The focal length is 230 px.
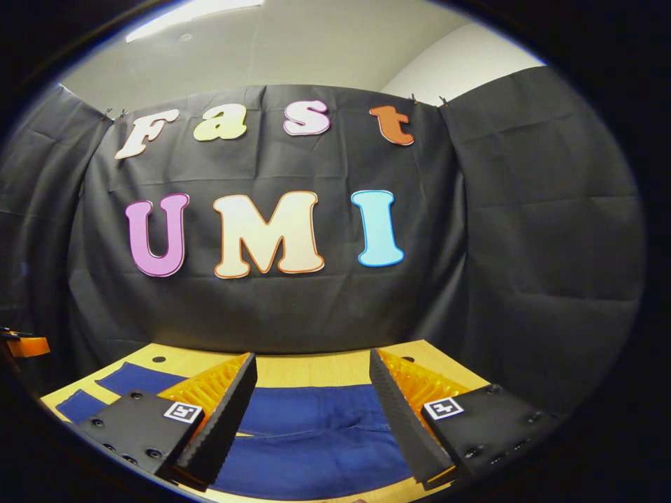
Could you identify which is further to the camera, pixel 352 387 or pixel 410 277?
pixel 410 277

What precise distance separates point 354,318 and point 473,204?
33.19 inches

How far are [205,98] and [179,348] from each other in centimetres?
130.6

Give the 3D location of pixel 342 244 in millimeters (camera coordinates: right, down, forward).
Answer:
(25, -28, 763)

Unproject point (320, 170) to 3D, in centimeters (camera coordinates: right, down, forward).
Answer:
(-5.1, -34.6, 79.7)

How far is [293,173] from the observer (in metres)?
0.770

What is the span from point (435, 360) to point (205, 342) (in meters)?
0.812

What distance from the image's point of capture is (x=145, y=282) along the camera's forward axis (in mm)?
595

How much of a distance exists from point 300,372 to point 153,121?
4.570 feet

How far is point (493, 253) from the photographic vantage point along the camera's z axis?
850mm

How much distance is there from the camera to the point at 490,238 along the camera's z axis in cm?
87.2

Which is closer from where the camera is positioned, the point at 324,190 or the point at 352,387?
the point at 352,387

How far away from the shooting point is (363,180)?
836 millimetres

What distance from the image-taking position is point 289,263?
2.335 ft

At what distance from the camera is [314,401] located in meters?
0.440

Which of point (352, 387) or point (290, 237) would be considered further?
point (290, 237)

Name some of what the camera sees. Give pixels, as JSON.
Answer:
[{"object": "jeans", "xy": [314, 440]}]

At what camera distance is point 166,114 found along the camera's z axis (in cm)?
65.8
